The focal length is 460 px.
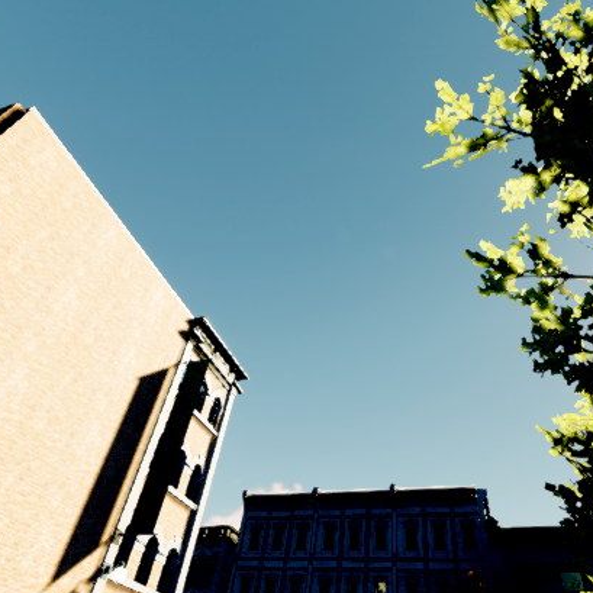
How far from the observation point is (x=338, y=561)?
26.0 m

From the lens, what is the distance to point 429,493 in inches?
1038

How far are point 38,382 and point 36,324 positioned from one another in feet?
4.02

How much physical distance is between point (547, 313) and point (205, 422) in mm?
12207

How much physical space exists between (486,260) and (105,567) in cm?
1052

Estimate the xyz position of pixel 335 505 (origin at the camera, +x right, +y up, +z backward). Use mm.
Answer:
(2537, -13262, -28409)

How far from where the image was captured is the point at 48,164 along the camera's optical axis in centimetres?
1135

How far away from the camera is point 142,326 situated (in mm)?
13326

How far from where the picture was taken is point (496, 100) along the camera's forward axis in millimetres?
6829

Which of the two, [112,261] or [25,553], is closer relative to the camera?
[25,553]

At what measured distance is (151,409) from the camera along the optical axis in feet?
42.8

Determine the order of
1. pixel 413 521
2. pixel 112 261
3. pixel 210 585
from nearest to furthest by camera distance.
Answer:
pixel 112 261 → pixel 413 521 → pixel 210 585

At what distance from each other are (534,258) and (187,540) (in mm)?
12436

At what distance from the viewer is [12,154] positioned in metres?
10.5

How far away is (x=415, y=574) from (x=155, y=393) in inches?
772

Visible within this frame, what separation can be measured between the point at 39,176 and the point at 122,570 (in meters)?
8.99

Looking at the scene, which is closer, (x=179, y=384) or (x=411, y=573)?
(x=179, y=384)

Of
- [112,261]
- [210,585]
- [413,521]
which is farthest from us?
[210,585]

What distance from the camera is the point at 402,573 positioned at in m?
24.5

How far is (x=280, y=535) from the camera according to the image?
28.6m

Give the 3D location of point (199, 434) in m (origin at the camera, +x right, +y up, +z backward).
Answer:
(-3.09, -4.52, -15.05)

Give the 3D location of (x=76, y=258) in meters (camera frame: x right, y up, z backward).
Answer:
(-5.20, 0.84, -11.58)
